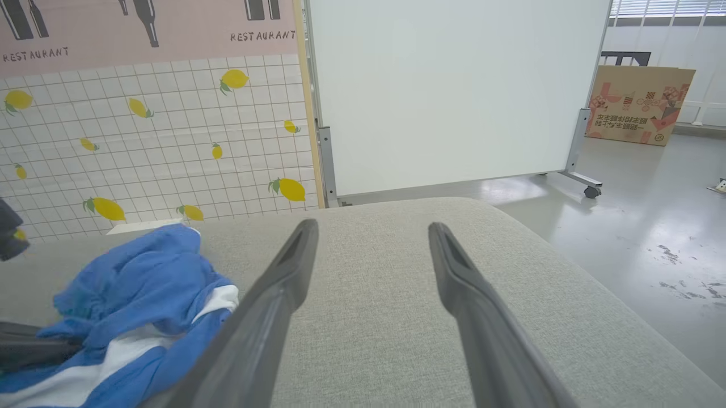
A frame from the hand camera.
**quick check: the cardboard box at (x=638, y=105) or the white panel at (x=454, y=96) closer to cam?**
That's the white panel.

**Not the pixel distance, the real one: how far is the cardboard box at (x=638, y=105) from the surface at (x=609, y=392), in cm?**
It's about 253.2 centimetres.

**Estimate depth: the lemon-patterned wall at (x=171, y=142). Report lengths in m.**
The lemon-patterned wall at (x=171, y=142) sits about 0.832 metres away.

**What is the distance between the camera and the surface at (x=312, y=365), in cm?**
Roughly 22.0 centimetres from the viewpoint.

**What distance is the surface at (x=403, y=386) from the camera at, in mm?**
It's roughly 203 millimetres from the lens.

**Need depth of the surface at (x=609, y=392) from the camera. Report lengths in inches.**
7.6 inches.

